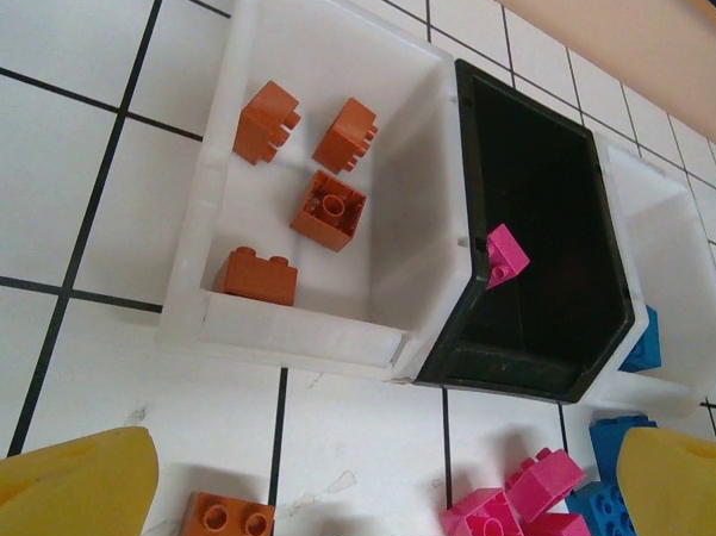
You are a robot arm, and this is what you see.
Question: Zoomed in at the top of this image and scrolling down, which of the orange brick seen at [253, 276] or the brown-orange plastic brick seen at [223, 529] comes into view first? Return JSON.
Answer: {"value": "the orange brick"}

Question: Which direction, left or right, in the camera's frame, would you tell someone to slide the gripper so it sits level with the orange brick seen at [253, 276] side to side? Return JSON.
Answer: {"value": "left"}

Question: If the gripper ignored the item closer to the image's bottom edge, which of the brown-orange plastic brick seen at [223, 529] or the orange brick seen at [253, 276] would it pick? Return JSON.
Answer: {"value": "the orange brick"}

